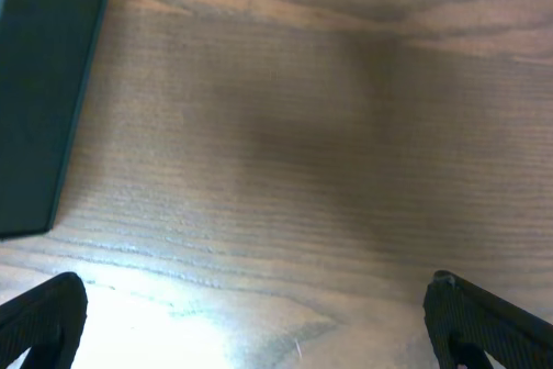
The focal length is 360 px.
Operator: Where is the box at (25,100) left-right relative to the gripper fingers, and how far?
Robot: 10.9 centimetres left
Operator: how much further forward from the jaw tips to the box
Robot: about 9.6 centimetres
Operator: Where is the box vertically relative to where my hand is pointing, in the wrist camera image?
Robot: 3.1 centimetres up
